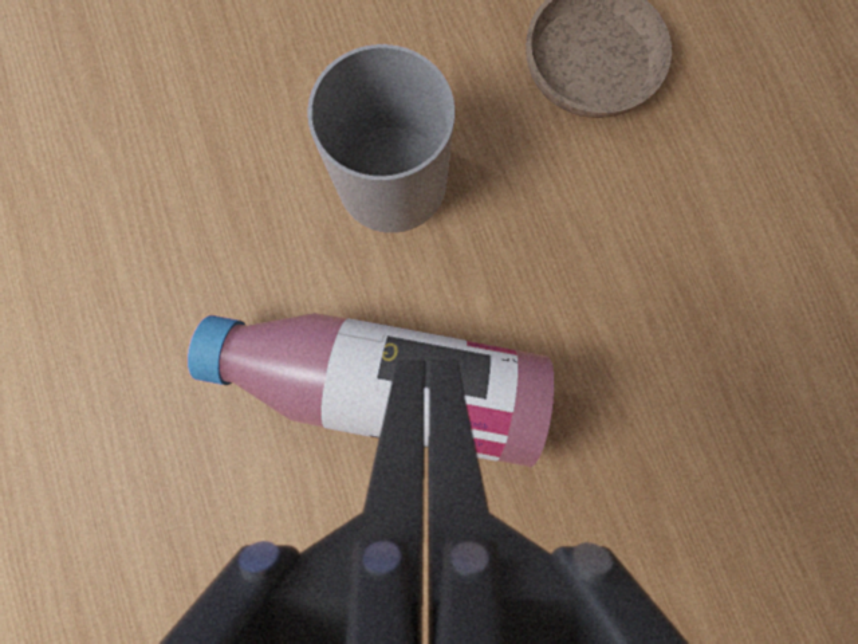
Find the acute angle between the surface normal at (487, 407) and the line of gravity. roughly 6 degrees
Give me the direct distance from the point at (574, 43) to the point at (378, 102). roughly 0.120 m
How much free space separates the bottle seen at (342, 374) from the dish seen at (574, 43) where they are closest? roughly 0.131 m
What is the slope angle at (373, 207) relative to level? roughly 89 degrees
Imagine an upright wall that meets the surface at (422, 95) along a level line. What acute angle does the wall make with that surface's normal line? roughly 90 degrees
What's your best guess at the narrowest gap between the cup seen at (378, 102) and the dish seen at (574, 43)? roughly 0.062 m
